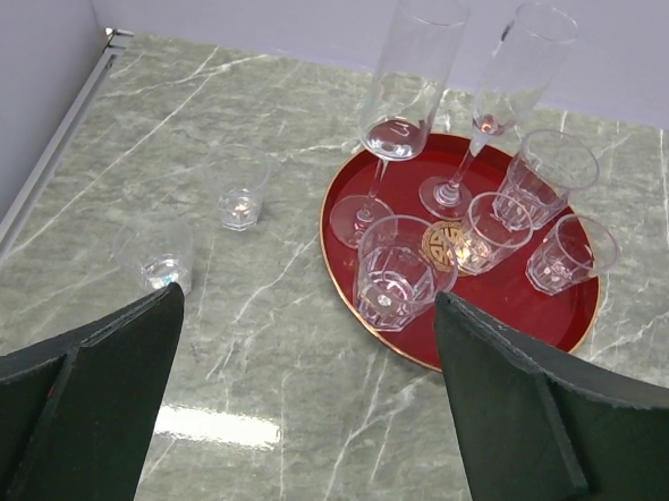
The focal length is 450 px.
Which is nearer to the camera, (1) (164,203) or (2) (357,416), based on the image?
(2) (357,416)

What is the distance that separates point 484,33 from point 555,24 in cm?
24.6

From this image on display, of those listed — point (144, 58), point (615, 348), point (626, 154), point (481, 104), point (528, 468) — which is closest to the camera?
point (528, 468)

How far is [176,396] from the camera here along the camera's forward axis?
37.1 cm

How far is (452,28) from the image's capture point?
281mm

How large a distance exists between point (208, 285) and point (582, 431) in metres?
0.396

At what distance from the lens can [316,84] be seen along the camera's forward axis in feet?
1.967

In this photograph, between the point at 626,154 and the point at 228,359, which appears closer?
the point at 228,359

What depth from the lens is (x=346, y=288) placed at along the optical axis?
440 millimetres

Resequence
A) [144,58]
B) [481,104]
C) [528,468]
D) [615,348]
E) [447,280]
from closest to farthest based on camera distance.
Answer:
[528,468]
[447,280]
[481,104]
[615,348]
[144,58]

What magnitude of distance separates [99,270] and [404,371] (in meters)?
0.304

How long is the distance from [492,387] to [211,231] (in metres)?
0.398

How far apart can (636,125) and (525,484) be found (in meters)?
0.744

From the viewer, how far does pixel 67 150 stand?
1.627 ft

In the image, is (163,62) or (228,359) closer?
(228,359)

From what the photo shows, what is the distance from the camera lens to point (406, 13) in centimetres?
28.1

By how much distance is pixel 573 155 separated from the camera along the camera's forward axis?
1.518ft

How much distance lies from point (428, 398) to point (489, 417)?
0.322 metres

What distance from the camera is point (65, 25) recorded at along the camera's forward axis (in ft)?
1.741

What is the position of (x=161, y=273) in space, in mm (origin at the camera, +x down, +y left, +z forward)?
(22, 166, 423)

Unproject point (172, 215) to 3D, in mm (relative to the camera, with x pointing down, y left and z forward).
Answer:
(-36, 168, 457)

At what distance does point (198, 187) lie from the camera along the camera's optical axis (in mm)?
484

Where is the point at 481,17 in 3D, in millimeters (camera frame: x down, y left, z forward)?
(-295, -186, 559)
